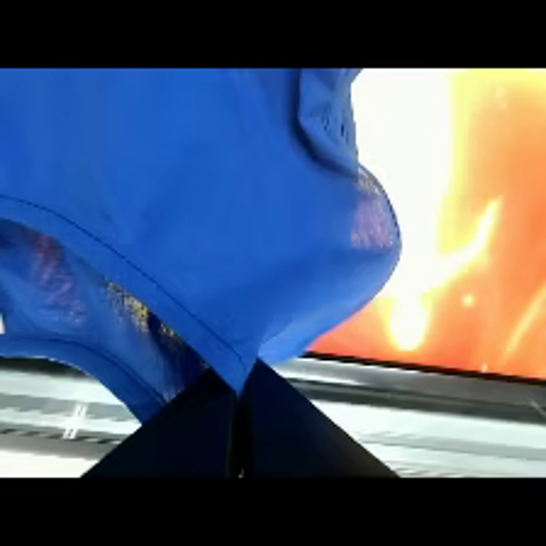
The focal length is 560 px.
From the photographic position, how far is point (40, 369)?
0.300 metres

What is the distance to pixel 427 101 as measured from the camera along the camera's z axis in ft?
0.856

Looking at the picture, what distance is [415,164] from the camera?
271 mm

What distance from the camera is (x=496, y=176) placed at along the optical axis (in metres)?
0.275

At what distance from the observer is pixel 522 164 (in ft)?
0.896

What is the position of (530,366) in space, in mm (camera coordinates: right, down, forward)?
(161, 35, 309)

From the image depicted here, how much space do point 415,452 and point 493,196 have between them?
0.148m

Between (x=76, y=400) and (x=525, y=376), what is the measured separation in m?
0.248

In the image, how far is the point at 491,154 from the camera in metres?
0.271

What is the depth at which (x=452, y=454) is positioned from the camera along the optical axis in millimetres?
324

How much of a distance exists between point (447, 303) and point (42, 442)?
234 mm

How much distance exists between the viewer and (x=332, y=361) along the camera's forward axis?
307 millimetres

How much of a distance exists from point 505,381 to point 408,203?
0.388ft

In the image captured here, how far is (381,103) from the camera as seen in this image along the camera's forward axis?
0.261 m

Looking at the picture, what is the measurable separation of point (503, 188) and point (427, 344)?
8.8 centimetres

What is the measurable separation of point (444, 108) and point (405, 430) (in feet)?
0.568

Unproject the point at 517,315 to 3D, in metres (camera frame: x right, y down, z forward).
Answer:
(0.150, 0.007, 0.299)

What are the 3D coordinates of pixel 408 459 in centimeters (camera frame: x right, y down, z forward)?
(9.9, 9.1, 32.4)
